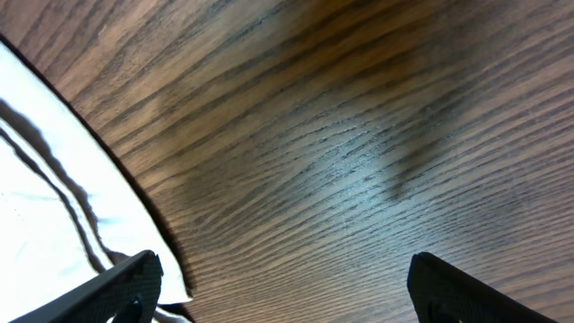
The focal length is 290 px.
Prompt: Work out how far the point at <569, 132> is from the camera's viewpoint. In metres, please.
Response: 0.090 metres

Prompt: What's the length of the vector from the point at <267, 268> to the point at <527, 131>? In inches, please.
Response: 4.6 inches

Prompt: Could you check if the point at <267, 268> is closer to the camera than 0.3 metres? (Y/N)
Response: Y

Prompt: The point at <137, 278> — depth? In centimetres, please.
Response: 8.1 centimetres

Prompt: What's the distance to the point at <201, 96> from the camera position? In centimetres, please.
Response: 9.9 centimetres

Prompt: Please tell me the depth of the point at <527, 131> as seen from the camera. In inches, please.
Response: 3.6 inches

